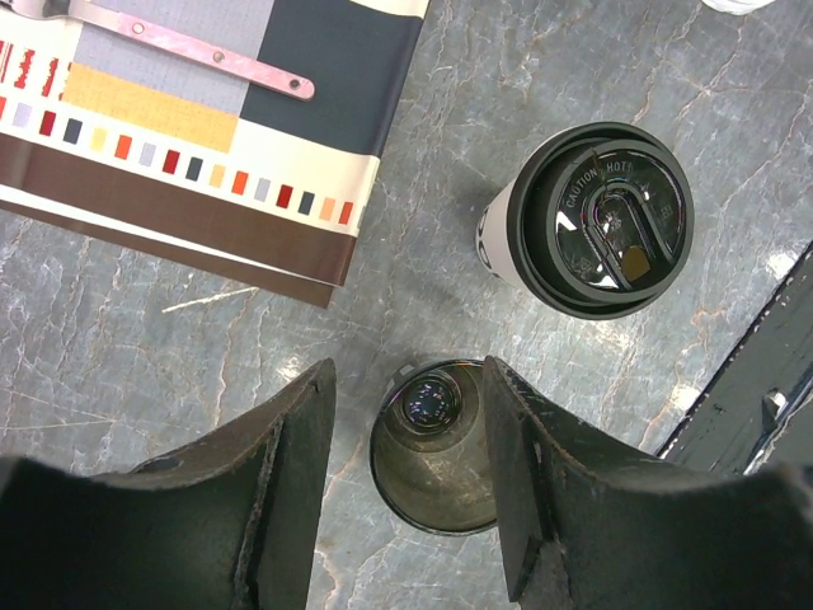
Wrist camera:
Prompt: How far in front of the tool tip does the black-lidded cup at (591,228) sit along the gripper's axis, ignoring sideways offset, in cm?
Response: 8.1 cm more.

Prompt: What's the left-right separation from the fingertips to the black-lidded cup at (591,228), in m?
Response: I'd say 0.078 m to the right.

